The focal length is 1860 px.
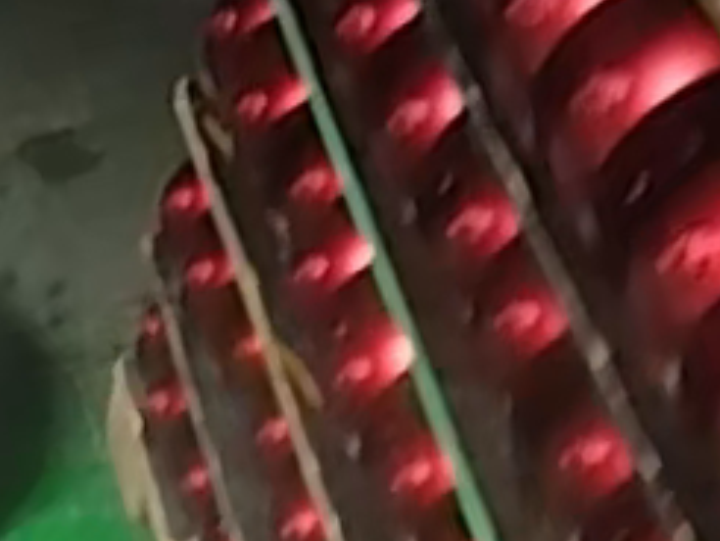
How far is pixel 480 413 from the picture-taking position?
1.009 m

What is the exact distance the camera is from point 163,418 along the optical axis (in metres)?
1.500

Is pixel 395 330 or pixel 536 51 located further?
pixel 395 330

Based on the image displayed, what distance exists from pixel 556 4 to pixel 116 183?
1.127 metres

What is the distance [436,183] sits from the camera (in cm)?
103.4

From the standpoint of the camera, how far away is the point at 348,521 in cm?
116.3

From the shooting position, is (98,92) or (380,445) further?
(98,92)

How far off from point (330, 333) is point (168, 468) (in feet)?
1.297

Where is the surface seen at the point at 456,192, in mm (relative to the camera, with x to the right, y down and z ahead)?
(52, -42, 1021)

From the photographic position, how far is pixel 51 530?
1.645 metres

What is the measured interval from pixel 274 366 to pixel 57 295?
643mm

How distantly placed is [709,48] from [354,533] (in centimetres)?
49.6

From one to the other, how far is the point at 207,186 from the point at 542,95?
1.862ft

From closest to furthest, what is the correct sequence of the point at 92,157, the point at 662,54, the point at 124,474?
1. the point at 662,54
2. the point at 124,474
3. the point at 92,157

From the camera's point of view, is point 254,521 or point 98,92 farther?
point 98,92

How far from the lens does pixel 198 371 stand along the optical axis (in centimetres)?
142.0

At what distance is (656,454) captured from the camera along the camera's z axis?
2.594 feet

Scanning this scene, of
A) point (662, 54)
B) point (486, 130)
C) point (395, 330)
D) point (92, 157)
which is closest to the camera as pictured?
point (662, 54)

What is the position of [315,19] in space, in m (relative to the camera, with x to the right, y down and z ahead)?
(-0.027, -0.154, 1.153)

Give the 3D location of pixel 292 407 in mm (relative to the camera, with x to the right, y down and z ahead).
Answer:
(-45, 92, 1254)

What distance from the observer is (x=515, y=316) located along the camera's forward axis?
931 mm

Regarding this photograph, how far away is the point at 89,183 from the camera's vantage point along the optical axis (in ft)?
6.242

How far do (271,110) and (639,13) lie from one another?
0.487 meters
